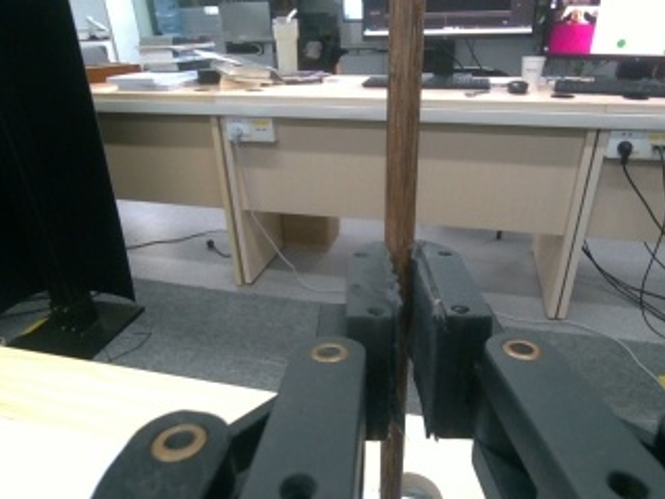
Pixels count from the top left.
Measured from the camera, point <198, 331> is 1.60 metres away.
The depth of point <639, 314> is 1.55 metres.
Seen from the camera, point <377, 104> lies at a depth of 1.38 metres.
